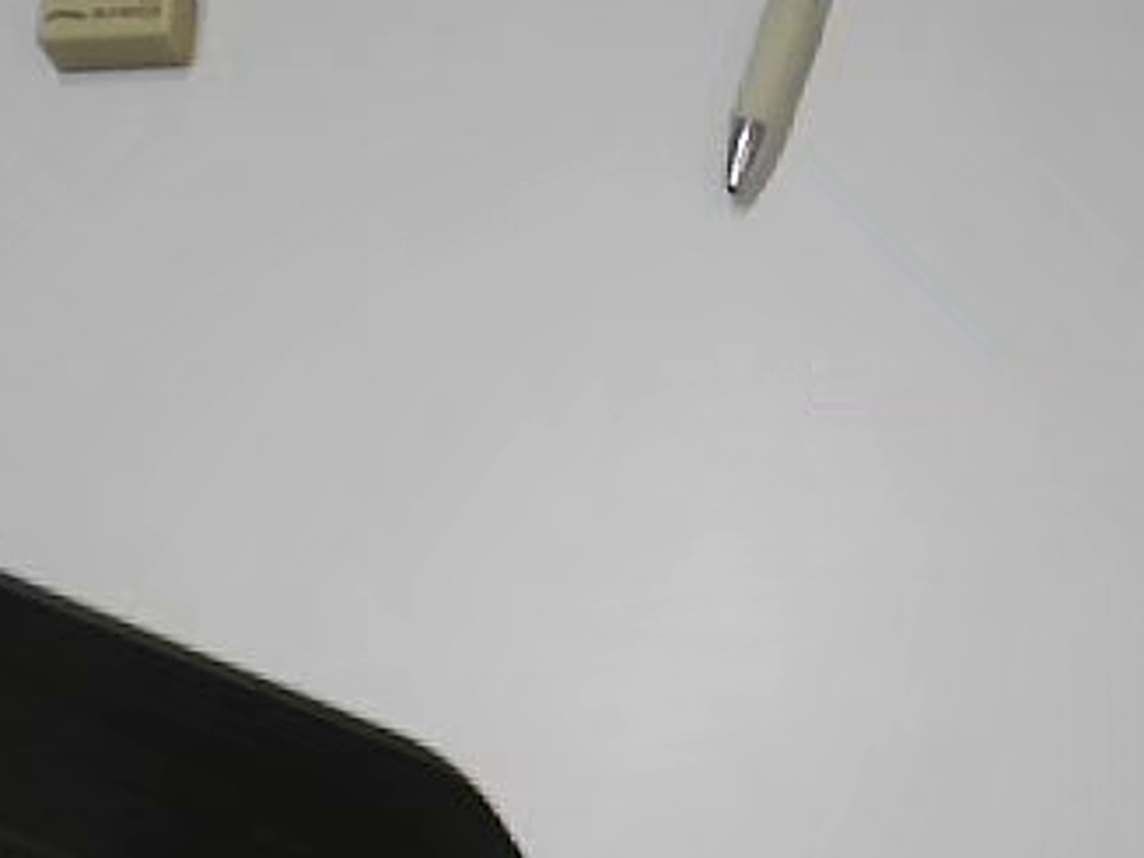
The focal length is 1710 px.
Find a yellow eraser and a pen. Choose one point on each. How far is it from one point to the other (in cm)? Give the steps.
Yellow eraser: at (103, 15), depth ≈ 39.5 cm
Pen: at (795, 8), depth ≈ 38.8 cm
Difference across the image ≈ 15.8 cm
Depth difference = 39.5 − 38.8 = 0.7 cm
Distance = √(difference across the image² + depth difference²) = √(15.8² + 0.7²) = 15.8 cm
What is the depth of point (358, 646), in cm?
35.0
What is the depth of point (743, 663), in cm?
34.5
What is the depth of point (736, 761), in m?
0.338
